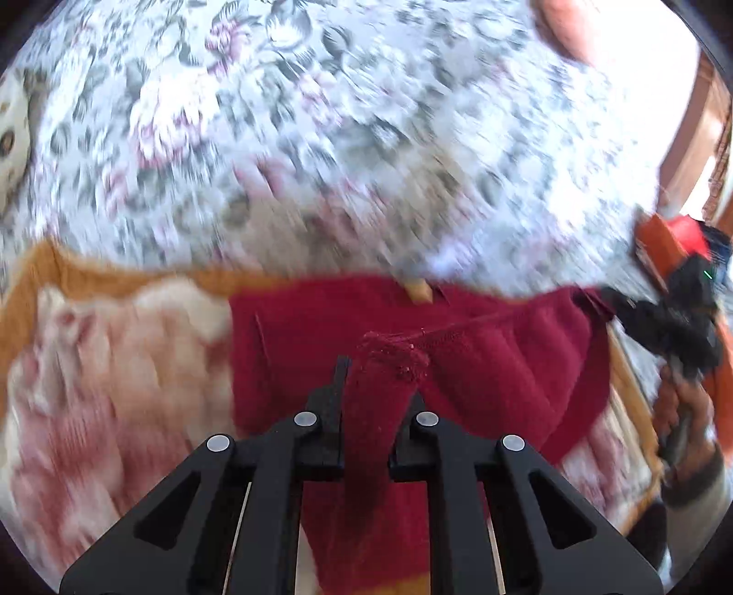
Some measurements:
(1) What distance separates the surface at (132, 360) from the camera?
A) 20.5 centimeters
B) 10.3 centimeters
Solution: A)
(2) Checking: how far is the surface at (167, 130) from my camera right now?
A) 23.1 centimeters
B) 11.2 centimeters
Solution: A)
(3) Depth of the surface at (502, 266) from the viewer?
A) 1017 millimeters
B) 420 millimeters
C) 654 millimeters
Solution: B)
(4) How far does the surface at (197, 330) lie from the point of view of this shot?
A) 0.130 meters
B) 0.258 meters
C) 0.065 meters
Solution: B)
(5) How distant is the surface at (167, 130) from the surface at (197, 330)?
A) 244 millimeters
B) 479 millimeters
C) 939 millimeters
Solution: A)
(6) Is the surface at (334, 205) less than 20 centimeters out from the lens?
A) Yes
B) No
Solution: B)
